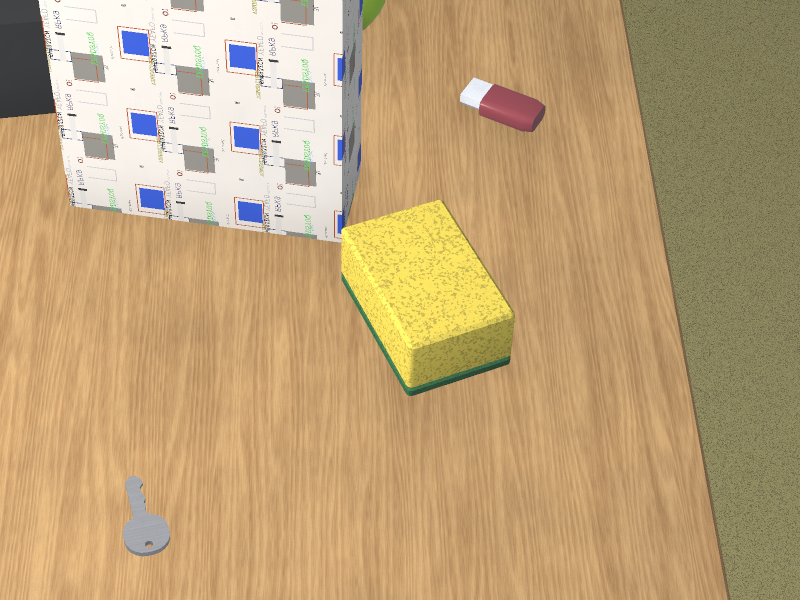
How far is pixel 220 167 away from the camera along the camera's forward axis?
39.70 inches

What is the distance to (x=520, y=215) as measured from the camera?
3.465ft

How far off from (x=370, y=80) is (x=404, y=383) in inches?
9.71

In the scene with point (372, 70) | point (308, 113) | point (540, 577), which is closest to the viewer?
point (540, 577)

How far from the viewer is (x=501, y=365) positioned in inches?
38.48

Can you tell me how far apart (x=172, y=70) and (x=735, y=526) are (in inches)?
47.64

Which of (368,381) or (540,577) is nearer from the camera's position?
(540,577)

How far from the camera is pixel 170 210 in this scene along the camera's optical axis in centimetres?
104.0

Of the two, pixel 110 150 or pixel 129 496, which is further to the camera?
pixel 110 150

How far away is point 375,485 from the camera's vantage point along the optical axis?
92.5cm

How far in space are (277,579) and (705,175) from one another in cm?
158.6

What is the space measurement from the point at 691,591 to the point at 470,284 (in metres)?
0.20

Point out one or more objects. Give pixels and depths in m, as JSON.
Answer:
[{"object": "key", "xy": [143, 524], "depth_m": 0.902}, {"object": "sponge", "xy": [426, 297], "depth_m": 0.956}]

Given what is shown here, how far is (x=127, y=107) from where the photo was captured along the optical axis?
0.99m

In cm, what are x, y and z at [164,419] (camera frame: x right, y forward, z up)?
(-12.2, 95.0, -6.2)

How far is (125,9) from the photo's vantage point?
3.070ft

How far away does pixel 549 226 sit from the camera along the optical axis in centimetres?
105.1

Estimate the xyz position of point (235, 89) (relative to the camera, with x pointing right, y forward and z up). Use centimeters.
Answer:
(-8.6, 96.4, 11.0)
